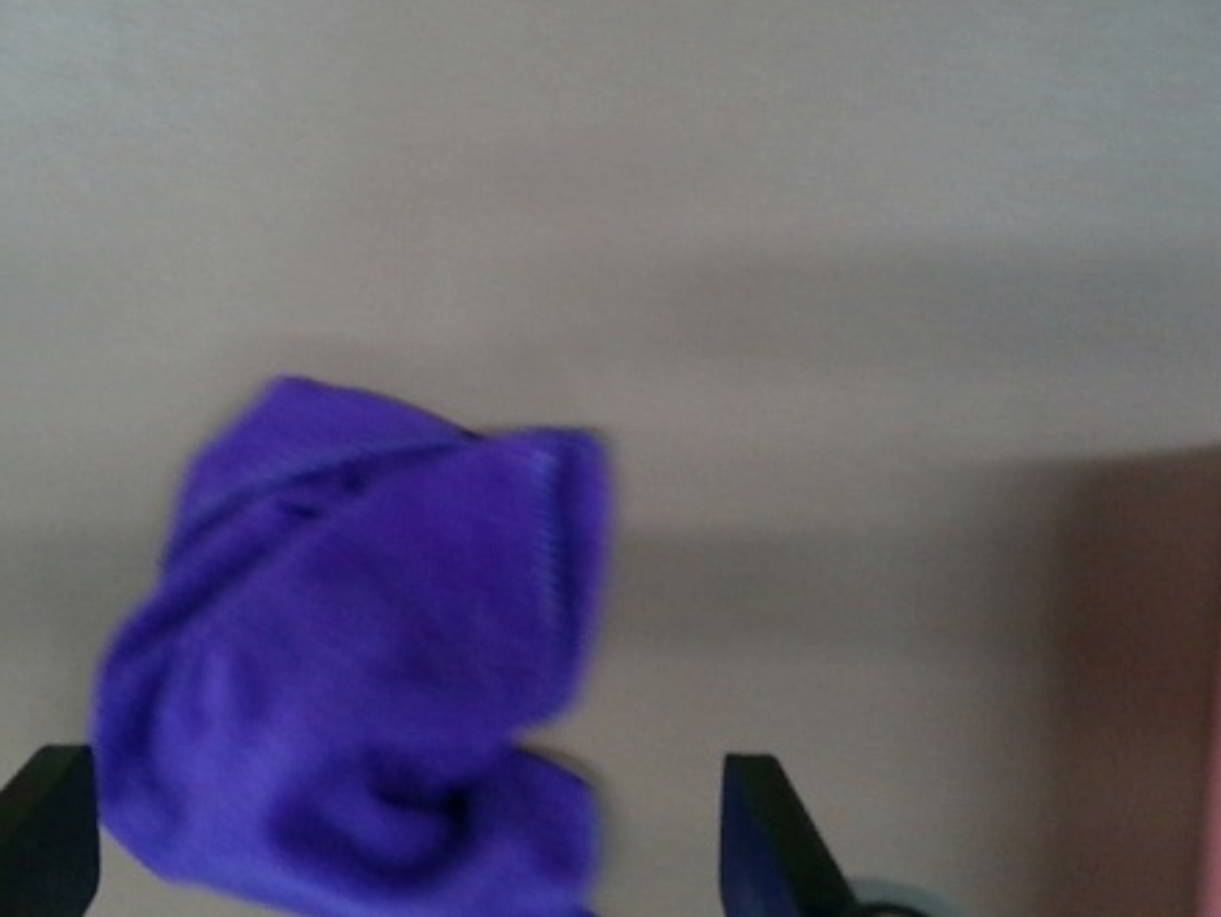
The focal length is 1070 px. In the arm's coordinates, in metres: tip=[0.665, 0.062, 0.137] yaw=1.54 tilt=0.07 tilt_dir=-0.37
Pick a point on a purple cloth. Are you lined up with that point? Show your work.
Purple cloth: pixel (377, 600)
Where the gripper would land: (456, 523)
Offset right in the picture ≈ -0.020 m
Offset up in the picture ≈ -0.017 m
Picture right, in the arm's axes = (cos(yaw), sin(yaw)) = (cos(1.54), sin(1.54)) = (0.031, 1.000)
Picture up, in the arm's axes = (-sin(yaw), cos(yaw)) = (-1.000, 0.031)
Move = offset right × picture right + offset up × picture up = -0.020 × (0.031, 1.000) + (-0.017) × (-1.000, 0.031) = (0.016, -0.021) m
Target = tip + move = (0.665, 0.062) + (0.016, -0.021) = (0.681, 0.041) m
Length of the move = √(0.016² + (-0.021)²) = 0.026 m
Lined up (within 0.02 m)? 0.026 ≥ 0.02, so no
